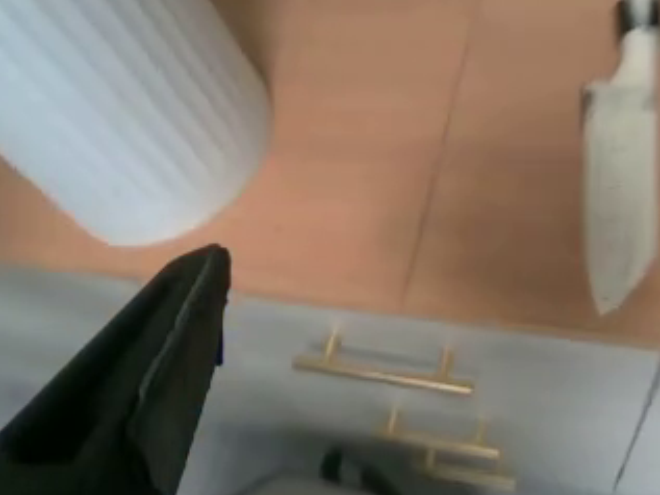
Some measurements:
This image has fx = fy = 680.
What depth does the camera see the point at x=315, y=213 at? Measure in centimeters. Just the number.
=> 42.7
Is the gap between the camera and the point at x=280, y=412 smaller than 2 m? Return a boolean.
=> true
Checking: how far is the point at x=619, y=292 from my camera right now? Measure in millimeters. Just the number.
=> 336
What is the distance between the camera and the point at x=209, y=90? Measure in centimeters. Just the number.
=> 40.9
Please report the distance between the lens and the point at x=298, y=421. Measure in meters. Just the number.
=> 0.835
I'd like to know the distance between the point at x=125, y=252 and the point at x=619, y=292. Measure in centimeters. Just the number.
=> 29.9
